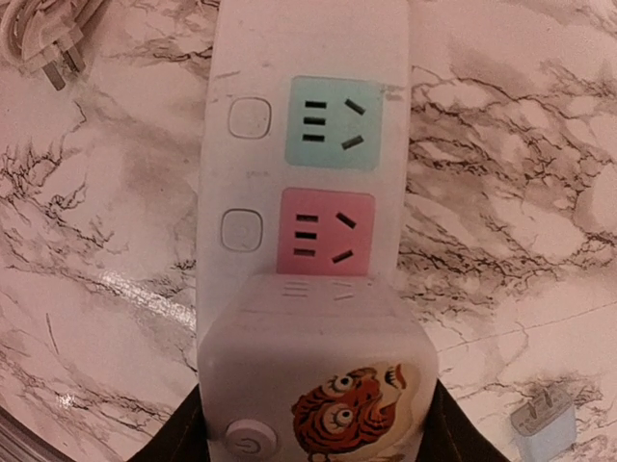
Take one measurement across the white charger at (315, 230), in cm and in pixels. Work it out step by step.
Actual size ≈ 7.6 cm
Endpoints: (198, 230), (399, 230)
Size in the image = 399 − 198 = 201 px
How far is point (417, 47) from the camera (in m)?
0.140
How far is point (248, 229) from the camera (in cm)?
12.1
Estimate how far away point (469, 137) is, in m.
0.144
